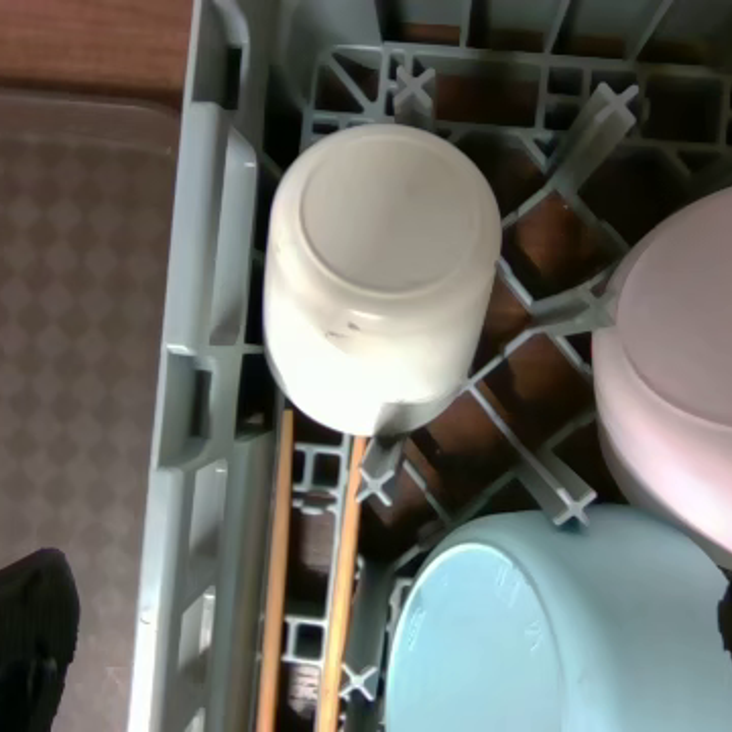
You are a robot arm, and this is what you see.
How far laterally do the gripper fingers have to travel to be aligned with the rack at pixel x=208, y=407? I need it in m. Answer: Left: 0.053 metres
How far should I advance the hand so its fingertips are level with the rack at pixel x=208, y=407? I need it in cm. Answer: 9.6 centimetres
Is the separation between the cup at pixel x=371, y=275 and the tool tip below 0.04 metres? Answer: No
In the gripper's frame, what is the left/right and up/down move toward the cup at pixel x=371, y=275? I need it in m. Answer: Left: 0.004 metres; up: 0.025 metres
